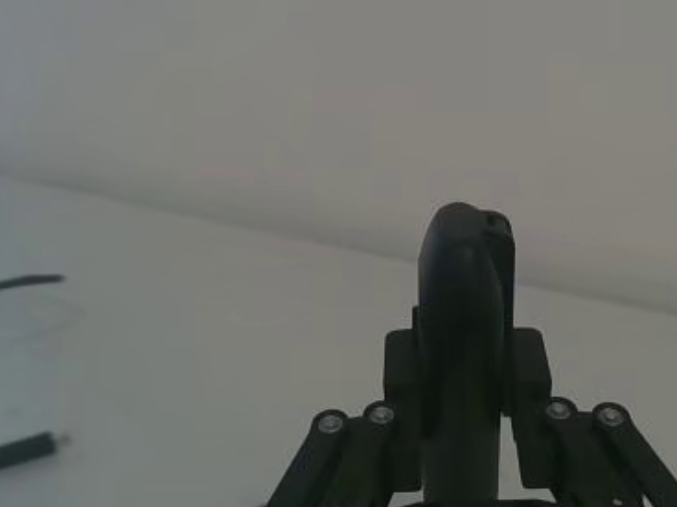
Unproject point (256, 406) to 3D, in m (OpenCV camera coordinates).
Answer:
(-0.037, 0.072, 0.354)

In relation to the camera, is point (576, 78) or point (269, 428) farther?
point (576, 78)

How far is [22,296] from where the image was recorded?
0.457 meters

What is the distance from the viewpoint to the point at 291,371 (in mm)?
371

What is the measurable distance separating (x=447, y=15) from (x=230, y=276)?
0.206 meters

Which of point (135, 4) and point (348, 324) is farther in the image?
point (135, 4)

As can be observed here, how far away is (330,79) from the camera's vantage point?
47.9cm

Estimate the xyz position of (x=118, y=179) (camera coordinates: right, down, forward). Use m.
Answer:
(-0.185, -0.064, 0.639)

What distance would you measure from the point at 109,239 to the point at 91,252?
0.019m

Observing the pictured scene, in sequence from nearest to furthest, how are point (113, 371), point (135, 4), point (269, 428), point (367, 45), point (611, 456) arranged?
point (611, 456) → point (269, 428) → point (113, 371) → point (367, 45) → point (135, 4)

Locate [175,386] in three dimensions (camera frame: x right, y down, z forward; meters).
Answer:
(-0.079, 0.065, 0.373)

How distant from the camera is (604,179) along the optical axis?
1.346 ft

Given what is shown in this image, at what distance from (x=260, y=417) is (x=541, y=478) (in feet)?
0.727

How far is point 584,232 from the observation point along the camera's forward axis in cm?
43.0

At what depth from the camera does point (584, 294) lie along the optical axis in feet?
1.394

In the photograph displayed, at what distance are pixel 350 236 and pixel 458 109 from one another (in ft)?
0.442

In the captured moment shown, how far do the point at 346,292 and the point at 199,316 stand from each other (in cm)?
8.3

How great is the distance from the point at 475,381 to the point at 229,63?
0.419m

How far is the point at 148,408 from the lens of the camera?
0.362m

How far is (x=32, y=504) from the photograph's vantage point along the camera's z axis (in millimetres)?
321

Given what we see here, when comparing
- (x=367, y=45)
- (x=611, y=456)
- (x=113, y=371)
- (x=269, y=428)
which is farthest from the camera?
(x=367, y=45)

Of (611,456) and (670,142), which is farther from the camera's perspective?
(670,142)

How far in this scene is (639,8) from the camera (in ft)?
1.179
